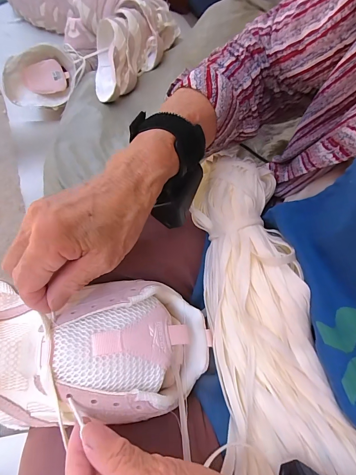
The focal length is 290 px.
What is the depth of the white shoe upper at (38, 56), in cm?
81.3
